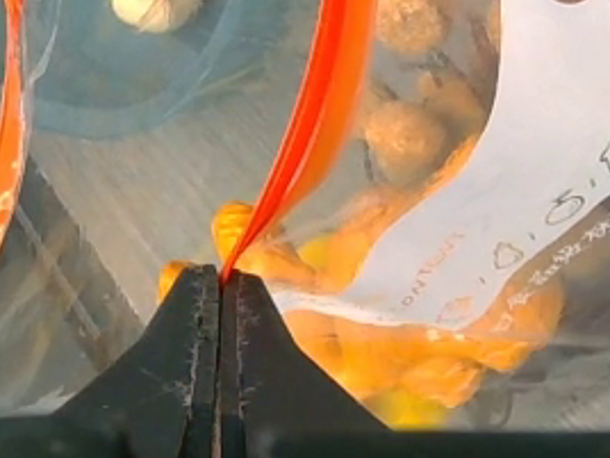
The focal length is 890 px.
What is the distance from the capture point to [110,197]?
1.617 ft

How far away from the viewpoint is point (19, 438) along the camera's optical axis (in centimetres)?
3.5

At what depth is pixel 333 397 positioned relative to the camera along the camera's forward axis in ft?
0.300

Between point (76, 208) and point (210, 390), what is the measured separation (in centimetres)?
43.2

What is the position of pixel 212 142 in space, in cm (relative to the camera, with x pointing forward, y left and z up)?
(45.8, 4.8, 4.5)

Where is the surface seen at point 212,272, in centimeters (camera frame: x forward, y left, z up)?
(14.1, 1.5, -0.7)

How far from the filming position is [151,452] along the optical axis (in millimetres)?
74

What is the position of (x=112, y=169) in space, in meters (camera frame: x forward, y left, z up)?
(0.493, 0.108, 0.033)

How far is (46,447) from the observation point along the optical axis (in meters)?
0.035

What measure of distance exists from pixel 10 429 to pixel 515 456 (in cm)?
2.0

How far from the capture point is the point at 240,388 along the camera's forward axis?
9.3cm

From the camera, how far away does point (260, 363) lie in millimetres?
100

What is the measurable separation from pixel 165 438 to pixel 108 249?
423mm

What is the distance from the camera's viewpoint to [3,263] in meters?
0.533

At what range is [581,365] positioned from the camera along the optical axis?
0.338 metres
